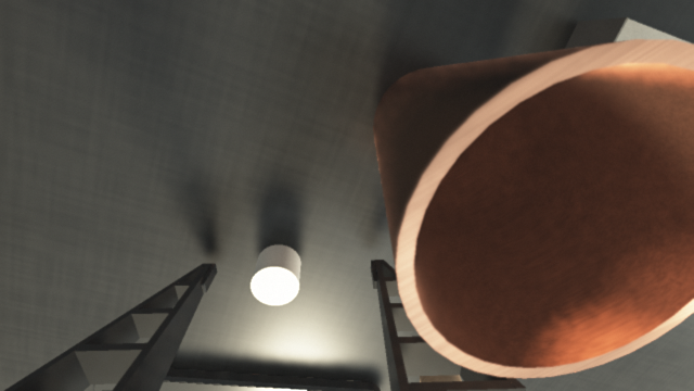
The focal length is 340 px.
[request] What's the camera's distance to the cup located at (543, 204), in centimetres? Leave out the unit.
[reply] 10.3
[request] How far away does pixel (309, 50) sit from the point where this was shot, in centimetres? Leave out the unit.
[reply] 12.9
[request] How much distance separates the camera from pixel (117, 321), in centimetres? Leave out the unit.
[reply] 12.1
